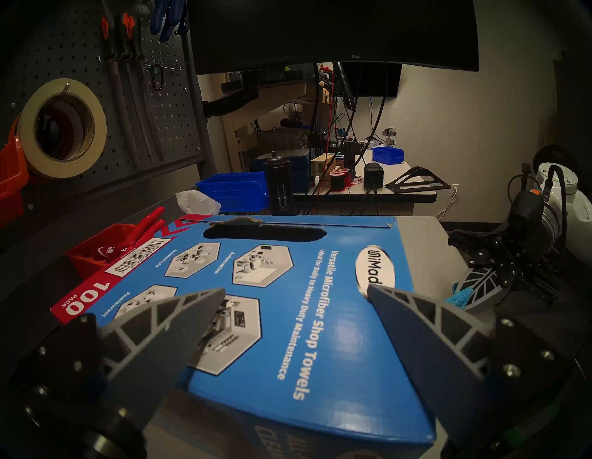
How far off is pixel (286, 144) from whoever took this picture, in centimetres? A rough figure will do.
107 centimetres
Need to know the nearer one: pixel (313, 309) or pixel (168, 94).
pixel (313, 309)
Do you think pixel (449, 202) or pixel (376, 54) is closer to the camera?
pixel (376, 54)
